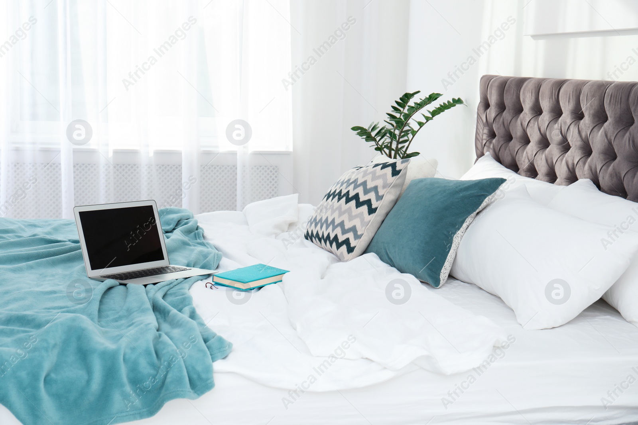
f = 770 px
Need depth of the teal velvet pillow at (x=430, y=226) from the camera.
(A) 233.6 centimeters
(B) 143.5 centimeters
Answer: A
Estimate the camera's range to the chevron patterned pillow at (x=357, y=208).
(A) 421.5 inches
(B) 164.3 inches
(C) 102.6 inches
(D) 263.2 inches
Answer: C
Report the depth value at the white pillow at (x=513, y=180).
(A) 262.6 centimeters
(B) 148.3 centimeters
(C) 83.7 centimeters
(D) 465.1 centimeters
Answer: A
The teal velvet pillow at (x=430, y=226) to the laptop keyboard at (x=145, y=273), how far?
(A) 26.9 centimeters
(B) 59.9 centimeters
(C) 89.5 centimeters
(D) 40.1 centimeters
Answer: C
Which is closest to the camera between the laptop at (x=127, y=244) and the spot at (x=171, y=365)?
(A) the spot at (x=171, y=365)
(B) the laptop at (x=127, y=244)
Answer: A
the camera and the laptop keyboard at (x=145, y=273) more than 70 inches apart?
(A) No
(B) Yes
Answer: B
